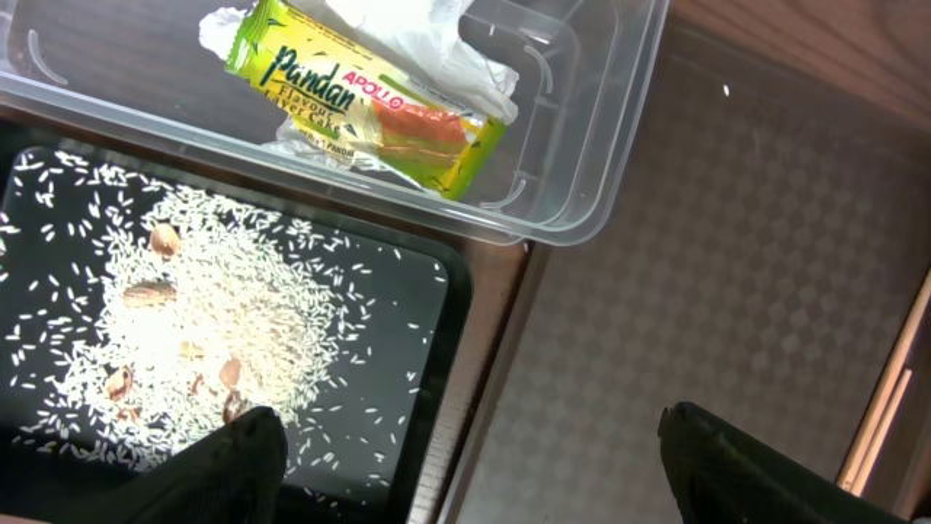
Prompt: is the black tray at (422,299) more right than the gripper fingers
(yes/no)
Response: No

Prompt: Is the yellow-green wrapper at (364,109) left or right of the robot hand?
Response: left

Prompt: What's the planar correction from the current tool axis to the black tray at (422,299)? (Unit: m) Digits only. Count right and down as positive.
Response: -0.028, 0.075

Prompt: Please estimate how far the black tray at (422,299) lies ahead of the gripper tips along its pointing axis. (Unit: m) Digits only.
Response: 0.179

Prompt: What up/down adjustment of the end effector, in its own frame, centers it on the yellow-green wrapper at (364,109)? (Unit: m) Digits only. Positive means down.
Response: -0.035

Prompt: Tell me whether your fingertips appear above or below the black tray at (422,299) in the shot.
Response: Below

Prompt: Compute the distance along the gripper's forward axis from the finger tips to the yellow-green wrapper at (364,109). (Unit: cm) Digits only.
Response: 18.6

